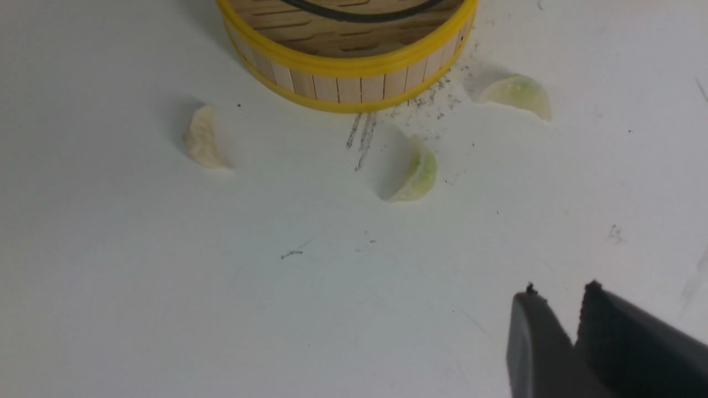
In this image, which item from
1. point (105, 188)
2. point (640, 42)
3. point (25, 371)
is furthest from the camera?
point (640, 42)

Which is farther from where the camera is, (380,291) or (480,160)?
(480,160)

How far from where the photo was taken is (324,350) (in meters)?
0.366

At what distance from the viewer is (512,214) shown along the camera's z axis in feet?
1.309

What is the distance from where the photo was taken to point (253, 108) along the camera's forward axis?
0.433 metres

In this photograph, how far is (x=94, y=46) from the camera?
45.6 cm

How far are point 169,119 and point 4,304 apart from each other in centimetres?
19.0

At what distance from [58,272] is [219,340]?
0.453ft

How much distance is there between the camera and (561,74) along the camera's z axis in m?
0.441

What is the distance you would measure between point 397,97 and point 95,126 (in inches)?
10.15

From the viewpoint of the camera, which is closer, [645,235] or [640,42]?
[645,235]

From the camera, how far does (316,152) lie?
418 millimetres

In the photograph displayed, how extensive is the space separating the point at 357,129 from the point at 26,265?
0.281m

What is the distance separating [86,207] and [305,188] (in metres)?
0.175

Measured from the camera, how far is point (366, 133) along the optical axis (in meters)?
0.424

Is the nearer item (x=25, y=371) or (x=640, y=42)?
(x=25, y=371)

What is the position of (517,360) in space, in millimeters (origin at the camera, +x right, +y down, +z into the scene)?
(27, 27, 90)

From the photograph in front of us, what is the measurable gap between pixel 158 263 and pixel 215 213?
0.189 ft

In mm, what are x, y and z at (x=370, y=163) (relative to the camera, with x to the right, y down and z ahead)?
(5, -37, 415)

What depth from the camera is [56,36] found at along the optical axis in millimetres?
460

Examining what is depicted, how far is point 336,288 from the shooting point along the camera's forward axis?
1.249 feet

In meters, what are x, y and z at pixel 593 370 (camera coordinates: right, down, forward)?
(0.045, 0.032, 0.100)

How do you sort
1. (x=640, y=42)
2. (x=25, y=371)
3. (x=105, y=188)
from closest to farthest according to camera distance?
(x=25, y=371), (x=105, y=188), (x=640, y=42)
